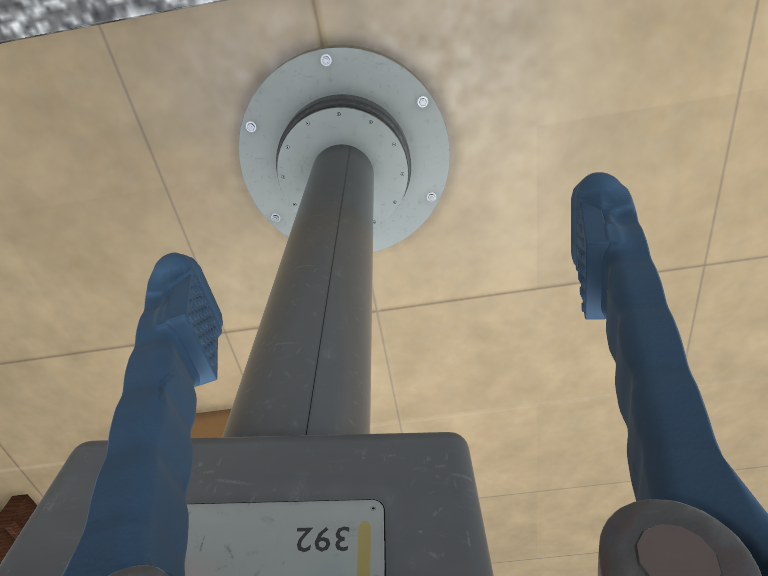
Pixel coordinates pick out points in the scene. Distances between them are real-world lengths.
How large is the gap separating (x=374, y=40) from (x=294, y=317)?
0.864m

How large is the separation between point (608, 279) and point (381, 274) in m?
1.402

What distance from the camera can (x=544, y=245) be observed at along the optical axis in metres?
1.479

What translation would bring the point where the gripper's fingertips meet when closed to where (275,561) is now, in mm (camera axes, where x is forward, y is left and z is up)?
(135, 67, -180)

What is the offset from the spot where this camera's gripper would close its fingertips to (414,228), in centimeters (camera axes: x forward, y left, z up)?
(121.8, -8.4, 15.2)

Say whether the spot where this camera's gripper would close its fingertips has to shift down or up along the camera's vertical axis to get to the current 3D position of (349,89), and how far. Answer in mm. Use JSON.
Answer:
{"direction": "up", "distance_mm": 460}

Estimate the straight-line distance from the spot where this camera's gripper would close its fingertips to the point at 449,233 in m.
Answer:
1.300

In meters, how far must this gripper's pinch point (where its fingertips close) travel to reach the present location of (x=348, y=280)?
0.508

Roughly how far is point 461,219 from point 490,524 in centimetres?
146.6

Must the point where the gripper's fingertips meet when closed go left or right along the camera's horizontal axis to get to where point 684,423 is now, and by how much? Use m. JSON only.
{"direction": "right", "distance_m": 0.049}

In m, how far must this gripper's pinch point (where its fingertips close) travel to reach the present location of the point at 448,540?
0.229

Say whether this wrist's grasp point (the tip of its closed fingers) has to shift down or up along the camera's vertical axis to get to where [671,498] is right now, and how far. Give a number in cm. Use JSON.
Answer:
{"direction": "down", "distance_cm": 4.2}

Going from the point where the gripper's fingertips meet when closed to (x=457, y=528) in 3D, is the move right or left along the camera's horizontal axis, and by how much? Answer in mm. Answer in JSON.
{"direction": "right", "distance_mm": 47}

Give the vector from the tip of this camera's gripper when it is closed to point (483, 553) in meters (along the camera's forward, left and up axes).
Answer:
(0.141, -0.062, -0.179)

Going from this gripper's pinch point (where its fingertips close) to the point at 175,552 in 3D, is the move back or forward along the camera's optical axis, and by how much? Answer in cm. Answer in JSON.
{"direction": "back", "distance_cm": 7.9}

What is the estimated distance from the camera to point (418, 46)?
3.919ft

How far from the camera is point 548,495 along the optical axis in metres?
2.097

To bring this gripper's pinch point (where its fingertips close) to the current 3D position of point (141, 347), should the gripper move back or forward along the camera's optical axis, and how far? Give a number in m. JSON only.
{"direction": "back", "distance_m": 0.040}

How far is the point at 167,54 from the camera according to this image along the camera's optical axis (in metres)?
1.197

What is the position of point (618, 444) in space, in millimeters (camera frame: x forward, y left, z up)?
(1937, -900, -601)
